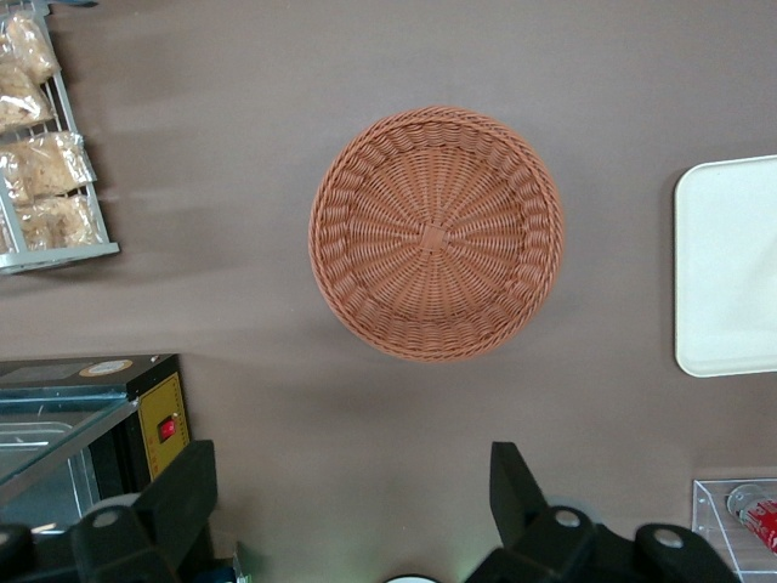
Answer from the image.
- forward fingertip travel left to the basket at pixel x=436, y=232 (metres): 0.43
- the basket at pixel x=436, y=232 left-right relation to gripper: right
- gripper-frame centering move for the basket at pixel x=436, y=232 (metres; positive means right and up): (0.07, 0.06)
